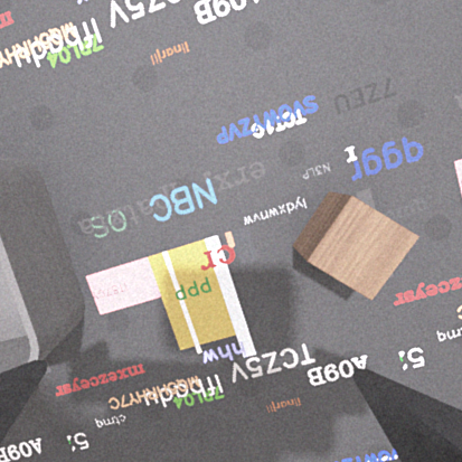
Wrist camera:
Question: To center the cube located at x=354, y=243 on the gripper's axis, what sideways and vertical motion is required in cm? No need to be exact.
Answer: right: 6cm, then up: 4cm

Question: To center point x=440, y=285 on the gripper's axis, what sideways and vertical motion is required in cm? No need to be exact.
Answer: right: 12cm, then up: 1cm

Question: To center point x=48, y=72 on the gripper's axis, what sideways and vertical motion is required in cm? No need to be exact.
Answer: left: 8cm, then up: 12cm

